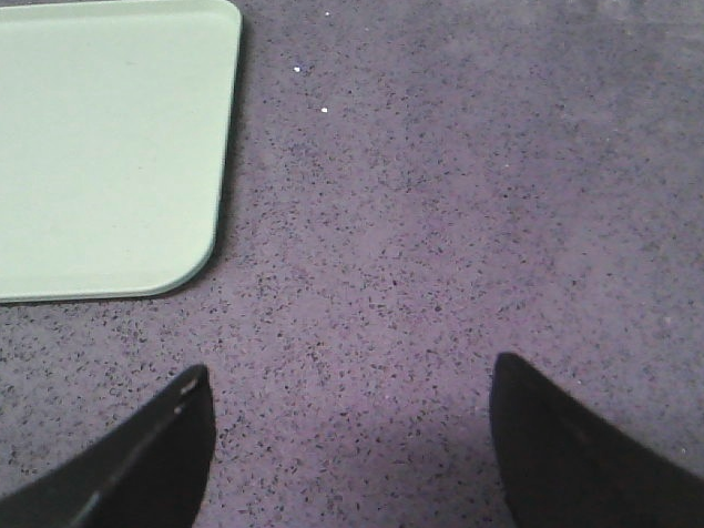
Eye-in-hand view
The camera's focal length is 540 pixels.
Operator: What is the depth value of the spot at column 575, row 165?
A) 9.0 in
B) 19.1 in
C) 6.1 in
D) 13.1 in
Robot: D
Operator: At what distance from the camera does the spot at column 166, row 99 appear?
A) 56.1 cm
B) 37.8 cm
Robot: B
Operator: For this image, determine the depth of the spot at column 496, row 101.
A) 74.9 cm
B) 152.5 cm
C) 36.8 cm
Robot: C
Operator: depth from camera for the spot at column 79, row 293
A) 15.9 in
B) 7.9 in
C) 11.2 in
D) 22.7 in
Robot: C
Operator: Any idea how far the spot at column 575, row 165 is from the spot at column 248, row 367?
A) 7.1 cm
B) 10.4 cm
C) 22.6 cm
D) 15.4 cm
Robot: C
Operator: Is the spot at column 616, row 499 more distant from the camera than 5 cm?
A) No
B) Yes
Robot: B
